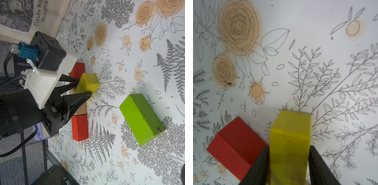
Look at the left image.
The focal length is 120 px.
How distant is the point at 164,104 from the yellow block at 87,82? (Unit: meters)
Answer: It's about 0.159 m.
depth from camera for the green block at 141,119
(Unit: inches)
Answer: Depth: 5.8 in.
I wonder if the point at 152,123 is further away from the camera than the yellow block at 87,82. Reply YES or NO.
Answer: NO
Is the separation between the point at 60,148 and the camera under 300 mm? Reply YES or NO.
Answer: NO
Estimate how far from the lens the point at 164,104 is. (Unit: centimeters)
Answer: About 15.0 cm.
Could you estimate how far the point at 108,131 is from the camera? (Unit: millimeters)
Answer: Maybe 253 mm.
